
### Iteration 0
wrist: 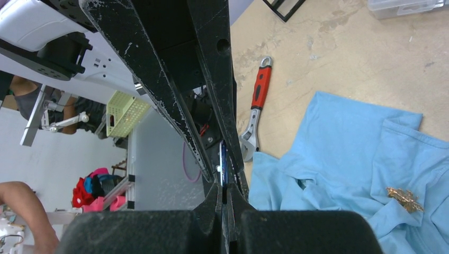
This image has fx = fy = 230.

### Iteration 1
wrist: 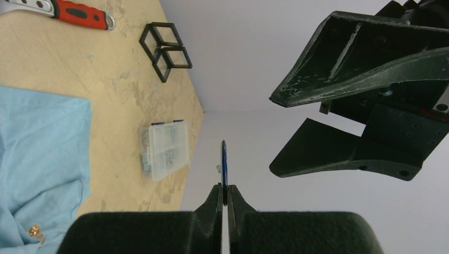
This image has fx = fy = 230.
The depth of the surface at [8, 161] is 11.1 inches.
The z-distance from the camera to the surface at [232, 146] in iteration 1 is 34.9 inches.
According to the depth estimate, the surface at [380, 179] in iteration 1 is 28.7 inches from the camera.
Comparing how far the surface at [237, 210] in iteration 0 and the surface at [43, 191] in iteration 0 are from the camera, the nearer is the surface at [237, 210] in iteration 0.
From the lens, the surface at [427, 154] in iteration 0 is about 11.5 inches away.
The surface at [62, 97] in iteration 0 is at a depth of 46.0 inches.
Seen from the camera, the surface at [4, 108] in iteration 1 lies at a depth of 10.7 inches.
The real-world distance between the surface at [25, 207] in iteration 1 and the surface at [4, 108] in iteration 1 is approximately 5.0 inches.
